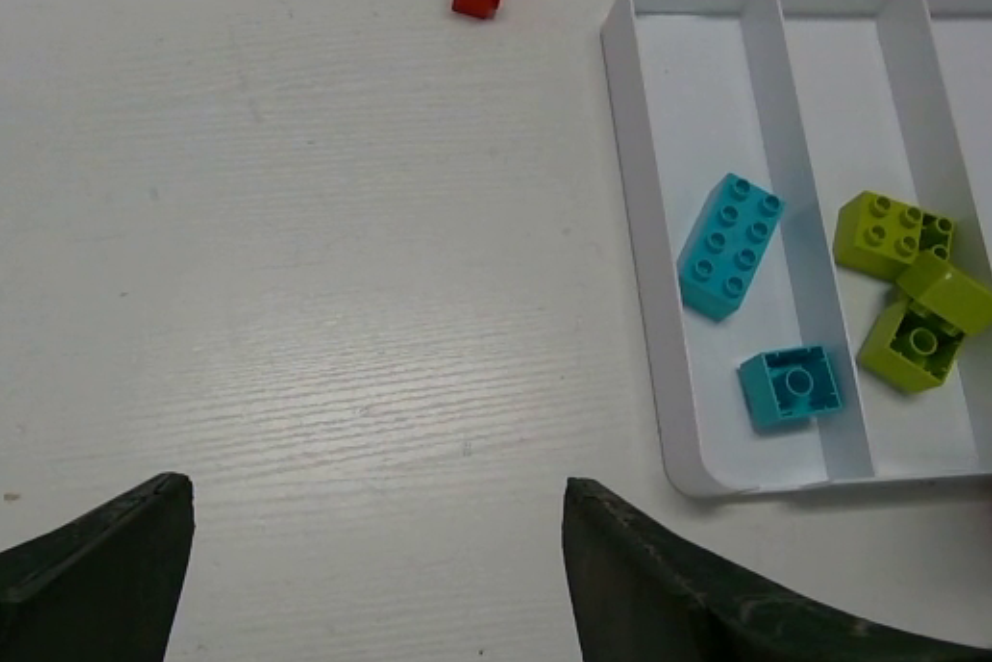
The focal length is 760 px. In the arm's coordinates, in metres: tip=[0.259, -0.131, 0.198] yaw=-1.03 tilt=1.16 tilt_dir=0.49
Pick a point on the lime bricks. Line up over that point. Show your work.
Lime bricks: at (916, 335)
Where the gripper would land: (338, 561)
Gap right in the picture ≈ 0.269 m
Gap up in the picture ≈ 0.106 m
Picture right, in the arm's axes = (cos(yaw), sin(yaw)) = (cos(-1.03), sin(-1.03)) = (0.515, -0.857)
Picture up, in the arm's axes = (-sin(yaw), cos(yaw)) = (0.857, 0.515)
Move = gap right · picture right + gap up · picture up = 0.269 · (0.515, -0.857) + 0.106 · (0.857, 0.515) = (0.229, -0.176) m
Goal = tip + move = (0.259, -0.131) + (0.229, -0.176) = (0.488, -0.307) m
Distance to move = √(0.229² + (-0.176)²) = 0.289 m
Lined up before the move (within 0.02 m)? 0.289 ≥ 0.02, so no
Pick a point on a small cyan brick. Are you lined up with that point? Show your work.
Small cyan brick: at (794, 383)
Where the gripper would land: (338, 561)
Gap right in the picture ≈ 0.209 m
Gap up in the picture ≈ 0.082 m
Picture right, in the arm's axes = (cos(yaw), sin(yaw)) = (cos(-1.03), sin(-1.03)) = (0.515, -0.857)
Picture up, in the arm's axes = (-sin(yaw), cos(yaw)) = (0.857, 0.515)
Move = gap right · picture right + gap up · picture up = 0.209 · (0.515, -0.857) + 0.082 · (0.857, 0.515) = (0.178, -0.137) m
Goal = tip + move = (0.259, -0.131) + (0.178, -0.137) = (0.437, -0.268) m
Distance to move = √(0.178² + (-0.137)²) = 0.225 m
Lined up (within 0.02 m)? 0.225 ≥ 0.02, so no
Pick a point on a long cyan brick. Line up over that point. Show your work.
Long cyan brick: at (727, 241)
Where the gripper would land: (338, 561)
Gap right in the picture ≈ 0.175 m
Gap up in the picture ≈ 0.147 m
Picture right, in the arm's axes = (cos(yaw), sin(yaw)) = (cos(-1.03), sin(-1.03)) = (0.515, -0.857)
Picture up, in the arm's axes = (-sin(yaw), cos(yaw)) = (0.857, 0.515)
Move = gap right · picture right + gap up · picture up = 0.175 · (0.515, -0.857) + 0.147 · (0.857, 0.515) = (0.216, -0.074) m
Goal = tip + move = (0.259, -0.131) + (0.216, -0.074) = (0.475, -0.205) m
Distance to move = √(0.216² + (-0.074)²) = 0.228 m
Lined up before the move (within 0.02 m)? 0.228 ≥ 0.02, so no
